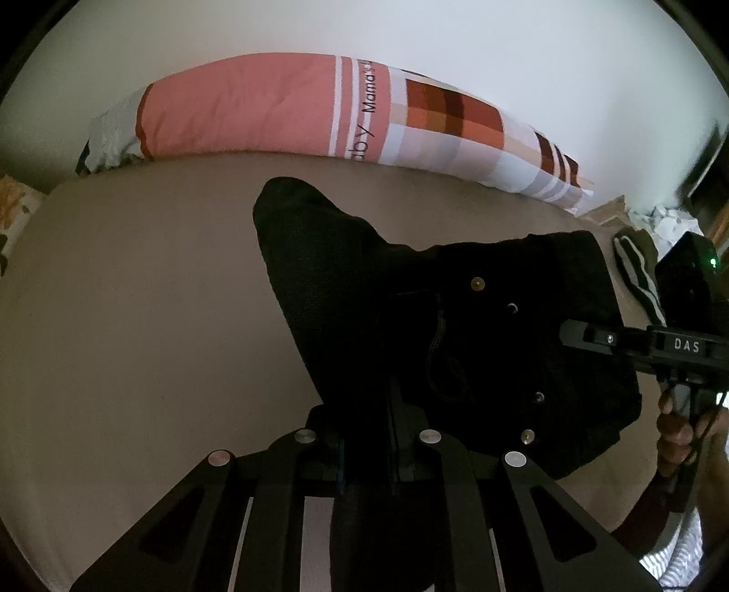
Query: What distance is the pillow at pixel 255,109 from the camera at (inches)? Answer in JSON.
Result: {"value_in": 11.1}
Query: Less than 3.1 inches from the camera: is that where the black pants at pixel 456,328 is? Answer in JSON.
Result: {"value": false}
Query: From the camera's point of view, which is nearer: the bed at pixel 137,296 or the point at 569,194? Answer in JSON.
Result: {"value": "bed at pixel 137,296"}
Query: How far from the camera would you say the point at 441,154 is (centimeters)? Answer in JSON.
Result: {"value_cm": 36.4}
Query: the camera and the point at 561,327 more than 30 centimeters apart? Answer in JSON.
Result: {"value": false}
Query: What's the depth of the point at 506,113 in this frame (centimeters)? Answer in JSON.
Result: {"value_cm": 35.4}
